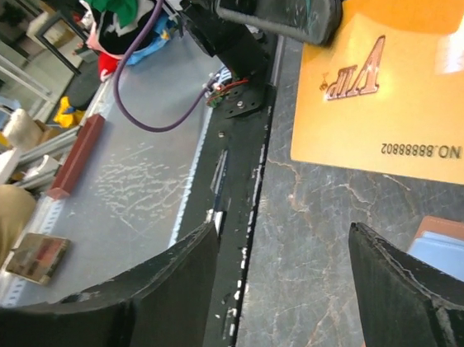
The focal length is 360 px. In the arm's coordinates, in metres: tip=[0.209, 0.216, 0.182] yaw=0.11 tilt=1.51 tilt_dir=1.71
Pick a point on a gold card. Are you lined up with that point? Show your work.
Gold card: at (394, 104)
Spot straight below the gripper: (393, 326)
Error right in the picture ≈ 0.059 m
Error up in the picture ≈ -0.002 m
Picture right, in the arm's axes = (cos(yaw), sin(yaw)) = (cos(0.11), sin(0.11)) = (0.994, 0.110)
Picture up, in the arm's axes = (-sin(yaw), cos(yaw)) = (-0.110, 0.994)
Move = error right · picture right + error up · picture up = 0.059 · (0.994, 0.110) + (-0.002) · (-0.110, 0.994) = (0.059, 0.005) m
New position = tip + move = (0.209, 0.216) + (0.059, 0.005) = (0.268, 0.221) m
Length of the move = √(0.059² + 0.005²) = 0.059 m
Lined up (within 0.02 m)? 0.059 ≥ 0.02, so no
